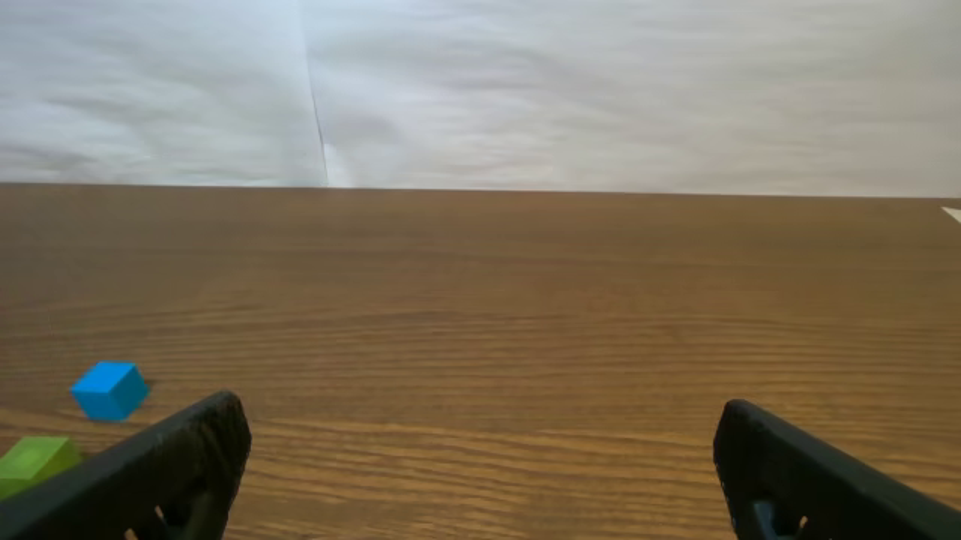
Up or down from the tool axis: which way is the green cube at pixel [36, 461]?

down

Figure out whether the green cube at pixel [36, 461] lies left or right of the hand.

left

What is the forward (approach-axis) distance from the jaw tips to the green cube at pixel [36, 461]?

10.8 cm

